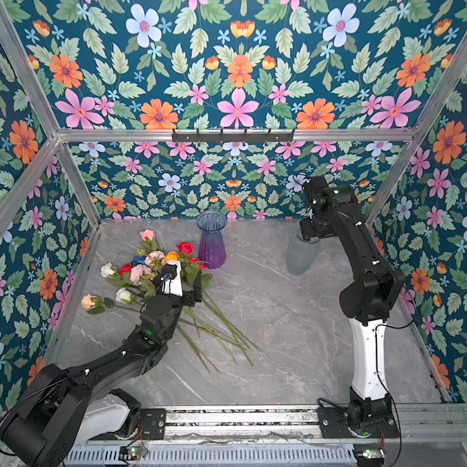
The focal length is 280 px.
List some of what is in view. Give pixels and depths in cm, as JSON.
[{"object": "aluminium base rail", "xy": [234, 436], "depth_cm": 73.5}, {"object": "aluminium back crossbar", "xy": [236, 136], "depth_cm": 93.8}]
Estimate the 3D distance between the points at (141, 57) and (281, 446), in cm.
108.8
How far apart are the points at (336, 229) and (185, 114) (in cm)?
58.6
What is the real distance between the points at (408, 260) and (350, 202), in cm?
54.0
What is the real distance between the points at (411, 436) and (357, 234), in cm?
56.0
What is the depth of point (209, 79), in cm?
82.1
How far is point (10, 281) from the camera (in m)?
0.780
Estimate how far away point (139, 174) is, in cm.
108.2
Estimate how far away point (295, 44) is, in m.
0.753
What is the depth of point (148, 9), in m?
0.695
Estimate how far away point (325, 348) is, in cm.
88.1
